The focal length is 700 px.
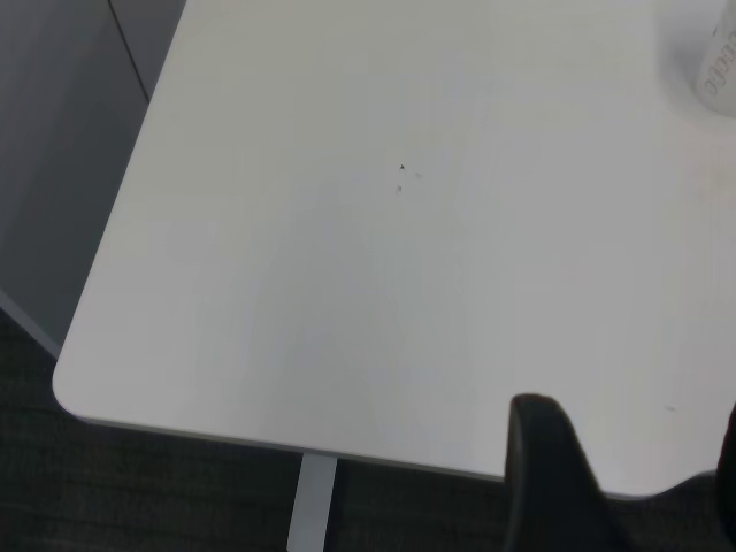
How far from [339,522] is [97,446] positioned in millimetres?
458

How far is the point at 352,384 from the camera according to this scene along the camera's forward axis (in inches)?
19.25

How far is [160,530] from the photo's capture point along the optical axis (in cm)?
120.8

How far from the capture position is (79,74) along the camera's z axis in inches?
37.61

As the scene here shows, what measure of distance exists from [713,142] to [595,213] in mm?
124

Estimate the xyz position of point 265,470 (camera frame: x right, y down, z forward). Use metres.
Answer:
(-0.196, 0.330, 1.250)

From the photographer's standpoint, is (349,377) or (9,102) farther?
(9,102)

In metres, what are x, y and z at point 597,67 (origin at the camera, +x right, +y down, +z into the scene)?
(0.192, -0.188, 0.615)

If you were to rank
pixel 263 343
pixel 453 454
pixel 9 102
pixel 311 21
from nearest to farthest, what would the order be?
pixel 453 454 → pixel 263 343 → pixel 311 21 → pixel 9 102

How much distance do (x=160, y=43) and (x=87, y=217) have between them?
33.0 cm

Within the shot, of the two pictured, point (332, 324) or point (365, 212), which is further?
point (365, 212)

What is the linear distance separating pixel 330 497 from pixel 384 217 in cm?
79.0

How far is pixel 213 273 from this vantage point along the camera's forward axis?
53.0 centimetres

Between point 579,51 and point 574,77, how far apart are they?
31 mm

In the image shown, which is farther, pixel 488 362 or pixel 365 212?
pixel 365 212

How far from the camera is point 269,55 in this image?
0.626 meters

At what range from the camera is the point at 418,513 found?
1211mm

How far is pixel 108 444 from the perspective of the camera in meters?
1.277

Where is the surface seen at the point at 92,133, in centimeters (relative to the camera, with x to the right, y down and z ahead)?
(-40.2, -21.5, 101.0)

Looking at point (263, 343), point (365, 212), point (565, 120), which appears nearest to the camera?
point (263, 343)

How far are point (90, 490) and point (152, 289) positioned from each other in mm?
865

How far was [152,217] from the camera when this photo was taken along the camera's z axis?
0.553 meters

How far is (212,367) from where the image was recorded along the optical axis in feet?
1.629
